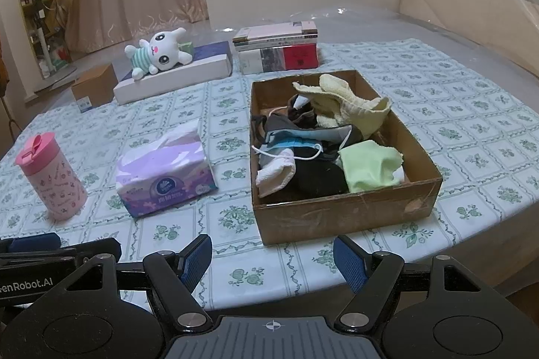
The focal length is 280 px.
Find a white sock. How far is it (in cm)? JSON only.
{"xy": [277, 173], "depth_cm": 31.5}
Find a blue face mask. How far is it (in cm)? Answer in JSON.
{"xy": [292, 142], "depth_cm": 38.1}
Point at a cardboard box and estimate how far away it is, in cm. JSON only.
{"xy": [348, 210], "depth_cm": 28.3}
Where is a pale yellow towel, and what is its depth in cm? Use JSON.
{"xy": [342, 104], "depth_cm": 38.4}
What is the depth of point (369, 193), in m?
0.268
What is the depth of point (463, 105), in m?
0.522
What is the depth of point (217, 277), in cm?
28.8
